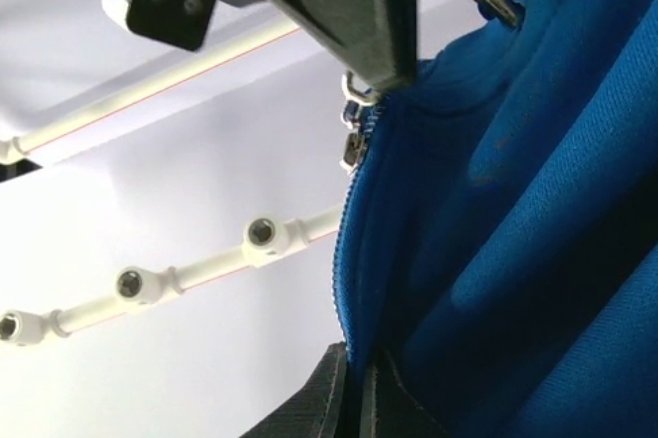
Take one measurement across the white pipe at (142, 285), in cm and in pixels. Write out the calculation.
Physical size: about 4.2 cm
Endpoints: (136, 268), (151, 306)
Apparent size = sqrt((151 - 136)^2 + (306 - 268)^2) = 41 px
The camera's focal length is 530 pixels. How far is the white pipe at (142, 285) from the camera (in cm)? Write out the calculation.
Distance from the camera = focal length * physical size / apparent size = 530 * 4.2 / 41 = 54.3 cm
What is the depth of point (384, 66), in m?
0.150
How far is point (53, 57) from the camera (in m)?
0.757
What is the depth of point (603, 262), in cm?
14.1
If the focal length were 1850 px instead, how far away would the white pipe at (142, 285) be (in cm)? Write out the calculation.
Distance from the camera = focal length * physical size / apparent size = 1850 * 4.2 / 41 = 189.5 cm
